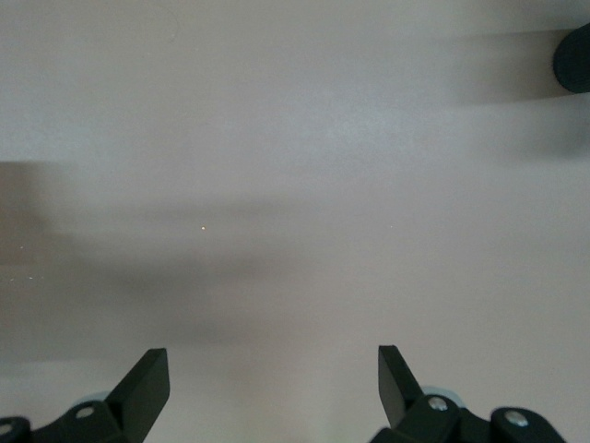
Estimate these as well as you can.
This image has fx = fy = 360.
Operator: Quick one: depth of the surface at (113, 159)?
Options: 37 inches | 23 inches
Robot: 23 inches
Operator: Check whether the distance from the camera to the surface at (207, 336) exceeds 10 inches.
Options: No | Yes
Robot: Yes
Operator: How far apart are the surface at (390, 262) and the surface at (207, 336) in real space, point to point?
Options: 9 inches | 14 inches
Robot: 14 inches
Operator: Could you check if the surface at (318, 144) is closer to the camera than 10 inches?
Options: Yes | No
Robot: No
